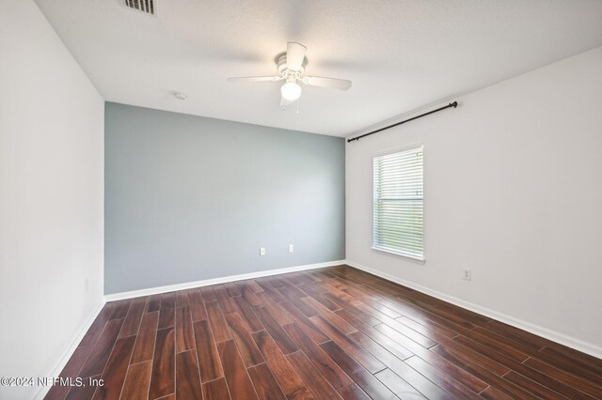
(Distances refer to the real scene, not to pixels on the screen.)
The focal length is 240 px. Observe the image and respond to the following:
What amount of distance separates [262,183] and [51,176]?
2444 millimetres

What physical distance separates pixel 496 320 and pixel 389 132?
261cm

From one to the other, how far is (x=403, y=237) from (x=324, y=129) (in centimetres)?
213

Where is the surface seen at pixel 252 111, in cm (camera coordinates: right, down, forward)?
(-65, -118, 320)

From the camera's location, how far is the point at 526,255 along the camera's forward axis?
224 cm

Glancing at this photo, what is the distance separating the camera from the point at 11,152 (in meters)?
1.24

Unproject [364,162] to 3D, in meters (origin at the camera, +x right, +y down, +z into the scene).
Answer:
(1.10, -0.64, 4.15)

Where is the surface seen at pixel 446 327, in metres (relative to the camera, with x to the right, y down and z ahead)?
(1.37, 1.20, 2.27)

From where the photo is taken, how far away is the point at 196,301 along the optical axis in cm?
286

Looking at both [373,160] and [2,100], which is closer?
[2,100]

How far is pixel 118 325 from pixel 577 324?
13.2 feet

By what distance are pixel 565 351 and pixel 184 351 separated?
3.02 metres

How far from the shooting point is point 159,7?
149 cm

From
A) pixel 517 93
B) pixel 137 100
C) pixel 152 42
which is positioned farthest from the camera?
pixel 137 100

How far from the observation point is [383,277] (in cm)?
373

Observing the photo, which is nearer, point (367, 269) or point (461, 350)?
point (461, 350)

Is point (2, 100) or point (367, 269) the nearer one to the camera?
point (2, 100)

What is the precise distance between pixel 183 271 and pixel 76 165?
1793 millimetres

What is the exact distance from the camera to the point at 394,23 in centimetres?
162

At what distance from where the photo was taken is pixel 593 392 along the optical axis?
1500mm

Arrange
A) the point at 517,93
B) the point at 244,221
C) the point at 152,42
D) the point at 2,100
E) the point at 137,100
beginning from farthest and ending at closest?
the point at 244,221 > the point at 137,100 > the point at 517,93 > the point at 152,42 > the point at 2,100

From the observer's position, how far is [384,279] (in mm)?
3680

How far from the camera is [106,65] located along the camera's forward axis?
6.95 ft
